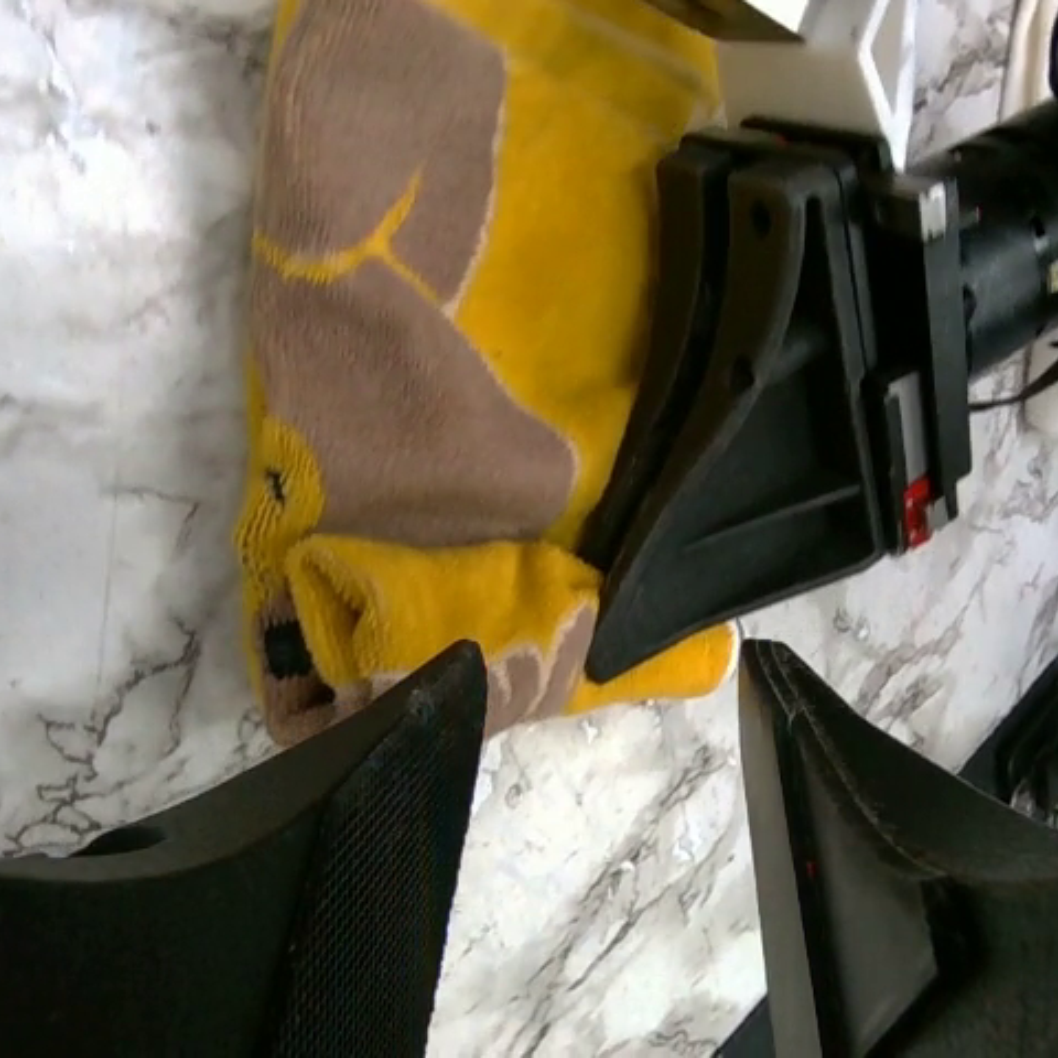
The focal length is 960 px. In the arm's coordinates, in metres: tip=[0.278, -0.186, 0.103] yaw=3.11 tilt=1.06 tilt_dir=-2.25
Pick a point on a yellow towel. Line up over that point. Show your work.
Yellow towel: at (474, 120)
Spot straight below the gripper: (400, 613)
Error right in the image: about 0.028 m
Error up in the image: about 0.102 m
Image right, in the arm's axes = (cos(yaw), sin(yaw)) = (cos(3.11), sin(3.11)) = (-1.000, 0.032)
Image up, in the arm's axes = (-sin(yaw), cos(yaw)) = (-0.032, -1.000)
Move = error right * image right + error up * image up = 0.028 * (-1.000, 0.032) + 0.102 * (-0.032, -1.000) = (-0.031, -0.101) m
New position = tip + move = (0.278, -0.186) + (-0.031, -0.101) = (0.247, -0.287) m
Distance to move = sqrt((-0.031)^2 + (-0.101)^2) = 0.106 m
Lined up to begin with (within 0.02 m)? 0.106 >= 0.02, so no
